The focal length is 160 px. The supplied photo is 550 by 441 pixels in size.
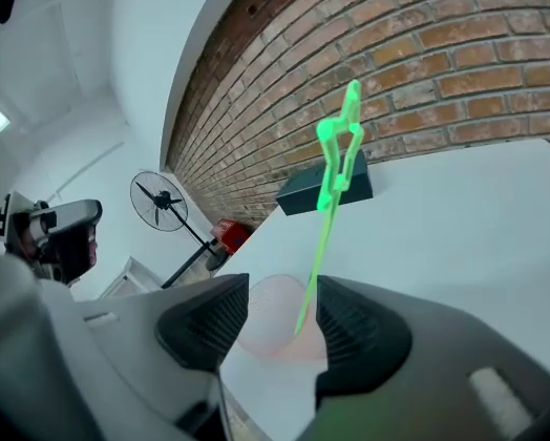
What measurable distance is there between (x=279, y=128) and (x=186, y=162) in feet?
4.11

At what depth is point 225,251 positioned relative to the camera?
6.922 feet

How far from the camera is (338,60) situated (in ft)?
0.86

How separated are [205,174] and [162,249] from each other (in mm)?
1600

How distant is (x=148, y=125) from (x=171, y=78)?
86.9 centimetres

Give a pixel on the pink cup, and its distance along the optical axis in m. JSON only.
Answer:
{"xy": [258, 323], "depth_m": 0.142}

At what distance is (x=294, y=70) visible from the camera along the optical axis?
34.5cm

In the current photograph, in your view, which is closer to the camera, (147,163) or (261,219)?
(261,219)

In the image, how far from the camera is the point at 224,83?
1.679 ft

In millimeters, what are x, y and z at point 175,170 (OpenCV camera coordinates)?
(-1320, -627, 1847)

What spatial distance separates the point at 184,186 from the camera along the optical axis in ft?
6.74

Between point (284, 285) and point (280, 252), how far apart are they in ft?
0.66

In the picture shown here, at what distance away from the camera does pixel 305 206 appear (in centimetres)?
40.3

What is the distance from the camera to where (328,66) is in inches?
11.38

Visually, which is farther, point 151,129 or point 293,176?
point 151,129

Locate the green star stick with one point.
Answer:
(329,180)

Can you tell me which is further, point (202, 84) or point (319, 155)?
point (202, 84)

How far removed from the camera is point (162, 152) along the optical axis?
52.32 inches

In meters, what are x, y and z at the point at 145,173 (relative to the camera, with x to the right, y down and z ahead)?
(-1.468, -0.482, 1.464)
